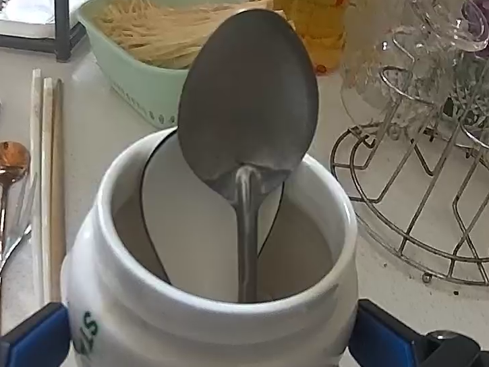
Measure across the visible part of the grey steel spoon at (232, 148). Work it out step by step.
Real size ≈ 2.8 cm
Opposite edges: (178, 130), (294, 169)
Size in the image = sqrt((294 - 178)^2 + (169 - 130)^2) = 122 px
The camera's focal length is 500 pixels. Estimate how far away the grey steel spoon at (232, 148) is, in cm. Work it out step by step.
Distance from the camera = focal length * real size / size in the image = 500 * 2.8 / 122 = 11.5 cm
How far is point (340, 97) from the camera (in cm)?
42.6
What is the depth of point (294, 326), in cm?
9.9
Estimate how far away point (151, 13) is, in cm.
35.7
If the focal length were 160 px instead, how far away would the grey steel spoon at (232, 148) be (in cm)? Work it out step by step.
Distance from the camera = focal length * real size / size in the image = 160 * 2.8 / 122 = 3.7 cm
